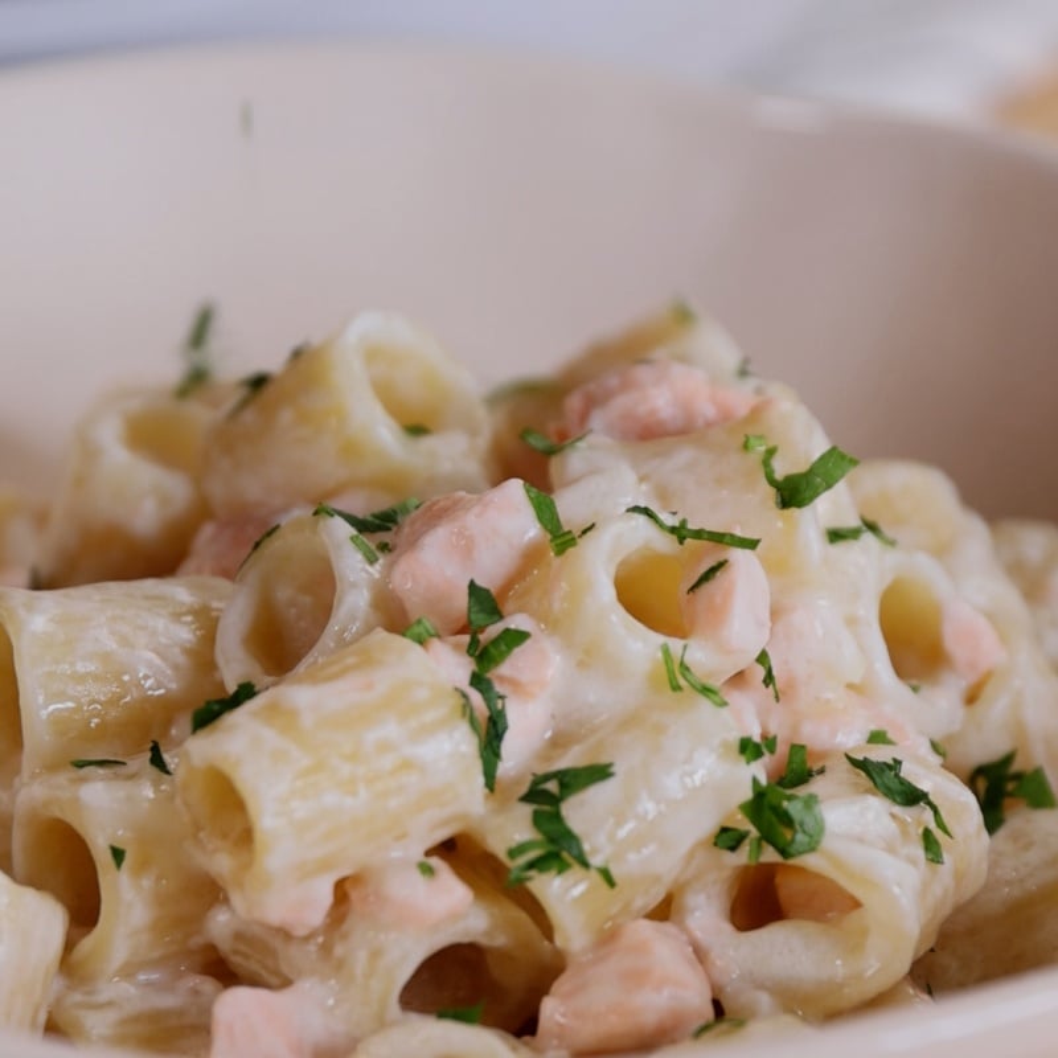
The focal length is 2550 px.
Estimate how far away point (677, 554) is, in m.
0.29
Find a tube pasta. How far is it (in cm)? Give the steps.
Location: (360, 773)
Opposite edges: (206, 862), (455, 693)
Apparent span = √((455 - 206)² + (862 - 693)²) = 301 px
Physical span ≈ 3.0 cm
Distance from the camera = focal length · physical span / apparent span = 2550 · 3.0 / 301 = 25.4 cm
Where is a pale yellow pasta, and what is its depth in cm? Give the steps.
Location: (389, 954)
Opposite edges: (233, 967), (545, 940)
Apparent span = √((545 - 233)² + (967 - 940)²) = 313 px
Physical span ≈ 3.2 cm
Distance from the camera = focal length · physical span / apparent span = 2550 · 3.2 / 313 = 26.1 cm
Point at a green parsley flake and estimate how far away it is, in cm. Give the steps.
Location: (693, 530)
Opposite edges: (626, 512), (755, 548)
Apparent span = √((755 - 626)² + (548 - 512)²) = 134 px
Physical span ≈ 1.5 cm
Distance from the camera = focal length · physical span / apparent span = 2550 · 1.5 / 134 = 28.5 cm
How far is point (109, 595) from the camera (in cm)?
29.6
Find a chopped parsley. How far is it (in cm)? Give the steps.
Location: (480, 676)
Opposite edges: (483, 586), (491, 792)
Apparent span = √((491 - 483)² + (792 - 586)²) = 206 px
Physical span ≈ 2.2 cm
Distance from the camera = focal length · physical span / apparent span = 2550 · 2.2 / 206 = 27.2 cm
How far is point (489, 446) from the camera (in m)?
0.33
